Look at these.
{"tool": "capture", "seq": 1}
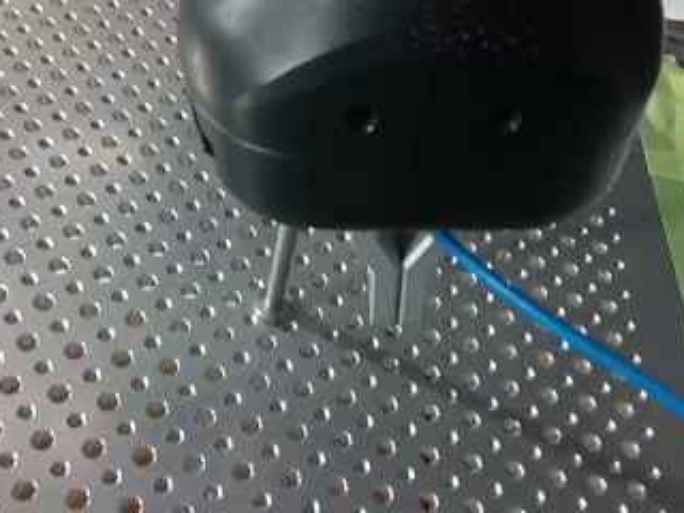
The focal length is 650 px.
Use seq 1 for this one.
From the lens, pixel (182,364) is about 11 inches away.
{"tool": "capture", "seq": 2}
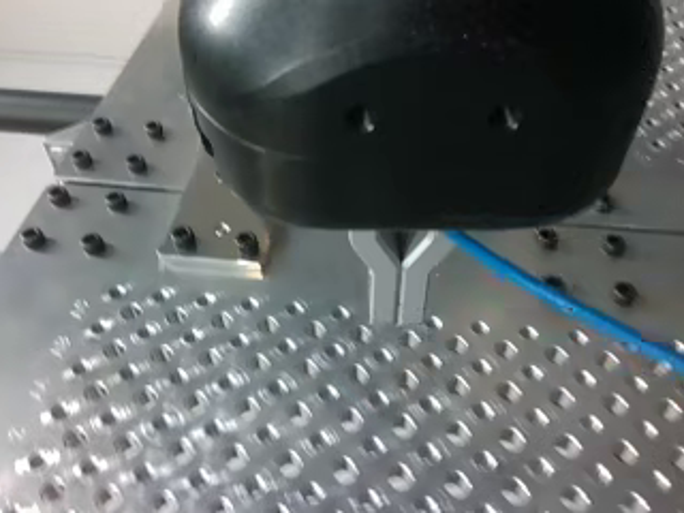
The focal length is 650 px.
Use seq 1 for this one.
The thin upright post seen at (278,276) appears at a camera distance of 11 inches.
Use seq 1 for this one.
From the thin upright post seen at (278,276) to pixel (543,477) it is 6 inches.
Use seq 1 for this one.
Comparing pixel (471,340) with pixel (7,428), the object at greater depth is pixel (471,340).
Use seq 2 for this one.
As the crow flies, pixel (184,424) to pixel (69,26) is 64 inches.
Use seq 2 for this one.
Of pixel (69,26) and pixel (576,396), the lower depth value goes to pixel (576,396).
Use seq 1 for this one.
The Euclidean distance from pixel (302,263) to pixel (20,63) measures 8 inches.
